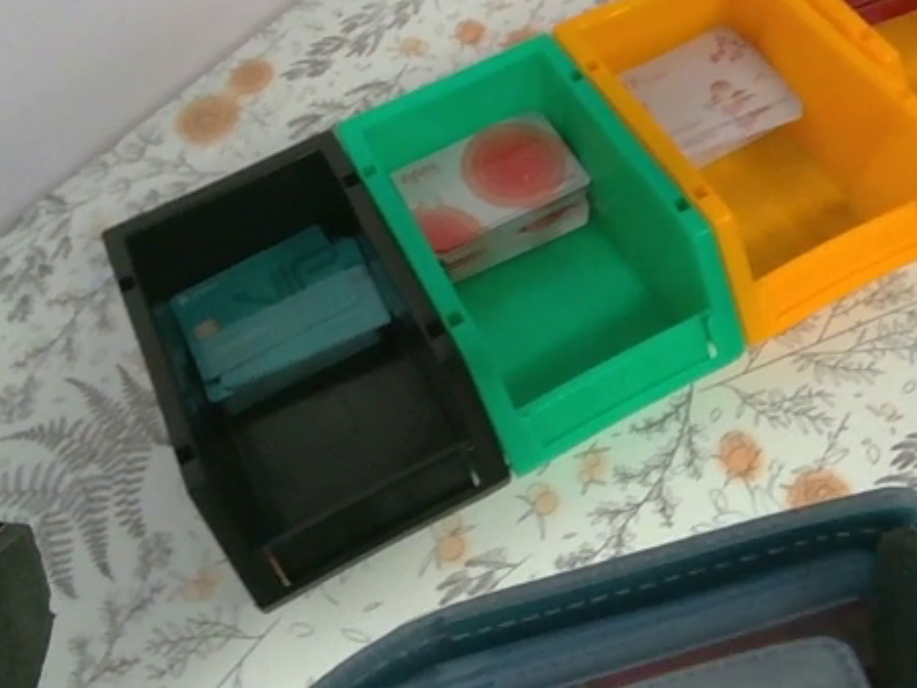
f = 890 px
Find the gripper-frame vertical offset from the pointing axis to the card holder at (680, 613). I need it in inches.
0.4 inches down
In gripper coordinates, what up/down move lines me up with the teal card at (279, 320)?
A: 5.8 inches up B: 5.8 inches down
B: 5.8 inches down
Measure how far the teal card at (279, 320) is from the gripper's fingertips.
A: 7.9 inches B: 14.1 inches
B: 14.1 inches
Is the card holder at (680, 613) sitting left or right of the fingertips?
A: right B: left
A: right
